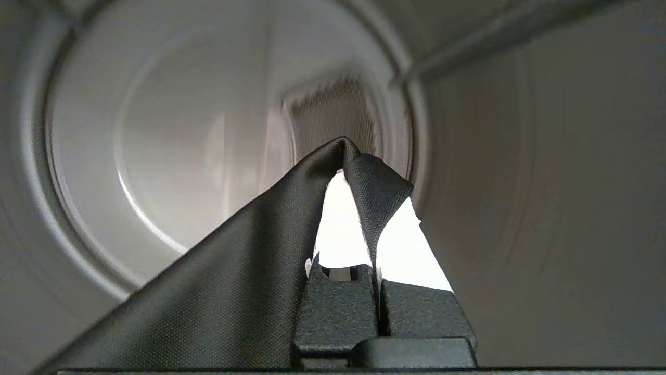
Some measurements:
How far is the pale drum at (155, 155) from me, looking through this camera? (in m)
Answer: It's roughly 0.581 metres from the lens.
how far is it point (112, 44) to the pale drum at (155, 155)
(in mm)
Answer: That's roughly 183 millimetres.
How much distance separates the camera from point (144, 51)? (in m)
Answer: Point (144, 51) sits about 0.548 metres away.
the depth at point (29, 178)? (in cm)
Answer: Somewhere near 49.8 centimetres.
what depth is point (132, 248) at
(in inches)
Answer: It's about 22.7 inches away.
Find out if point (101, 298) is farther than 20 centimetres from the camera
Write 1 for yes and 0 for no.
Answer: 1
